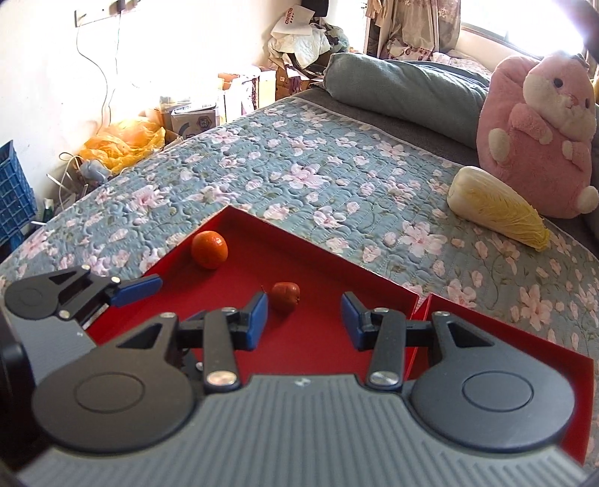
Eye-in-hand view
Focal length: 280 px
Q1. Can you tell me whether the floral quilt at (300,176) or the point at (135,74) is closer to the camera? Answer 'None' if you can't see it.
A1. the floral quilt at (300,176)

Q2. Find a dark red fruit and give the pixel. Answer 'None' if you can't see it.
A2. (285,296)

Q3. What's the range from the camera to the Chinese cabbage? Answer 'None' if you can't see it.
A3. ~35.1 cm

